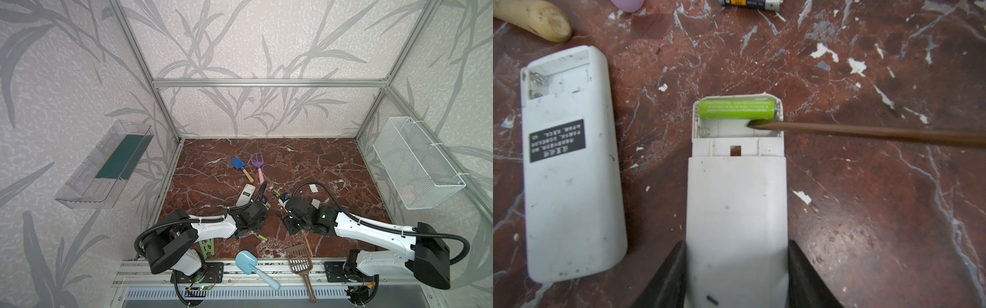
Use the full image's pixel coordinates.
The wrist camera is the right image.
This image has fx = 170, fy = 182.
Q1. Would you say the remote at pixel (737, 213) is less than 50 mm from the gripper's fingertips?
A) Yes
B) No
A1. A

